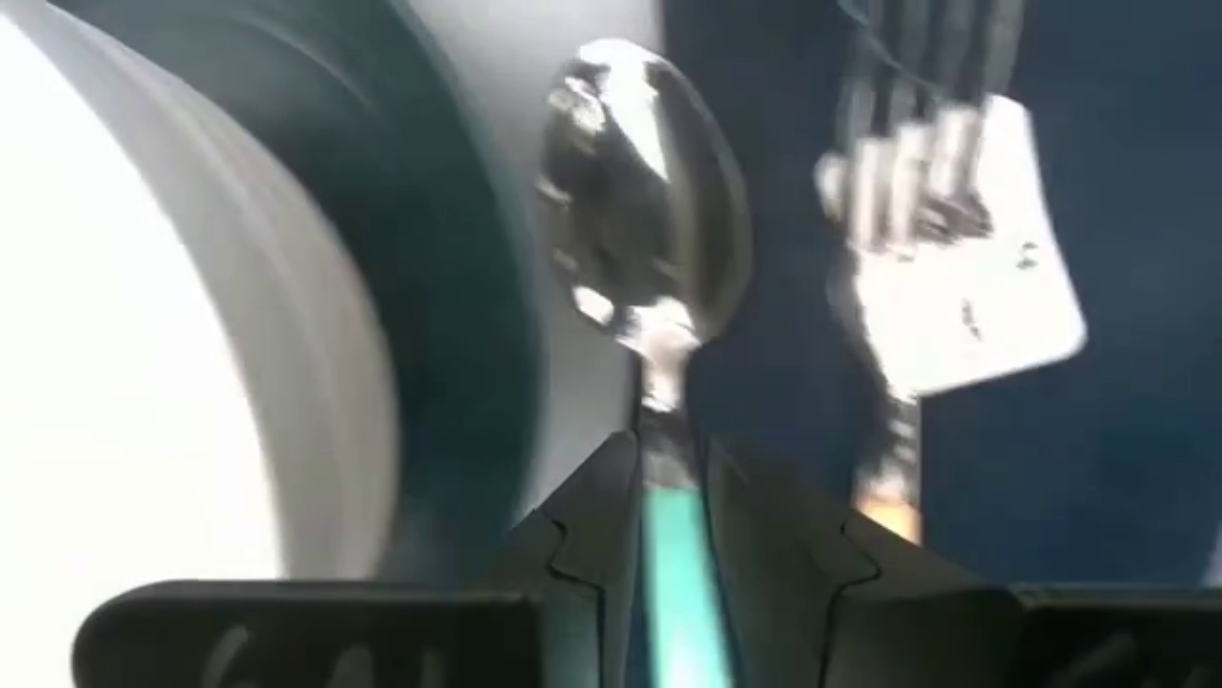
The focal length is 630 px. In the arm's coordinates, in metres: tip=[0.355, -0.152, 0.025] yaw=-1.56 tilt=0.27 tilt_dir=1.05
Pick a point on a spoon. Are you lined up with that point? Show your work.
Spoon: pixel (640, 249)
Spot straight below the gripper: (692, 410)
Gap right in the image ≈ -0.010 m
Gap up in the image ≈ 0.034 m
Image right, in the arm's axes = (cos(yaw), sin(yaw)) = (cos(-1.56), sin(-1.56)) = (0.011, -1.000)
Image up, in the arm's axes = (-sin(yaw), cos(yaw)) = (1.000, 0.011)
Move = gap right × image right + gap up × image up = -0.010 × (0.011, -1.000) + 0.034 × (1.000, 0.011) = (0.034, 0.010) m
New position = tip + move = (0.355, -0.152) + (0.034, 0.010) = (0.389, -0.142) m
Distance to move = √(0.034² + 0.010²) = 0.035 m
Lined up (within 0.02 m)? 0.035 ≥ 0.02, so no
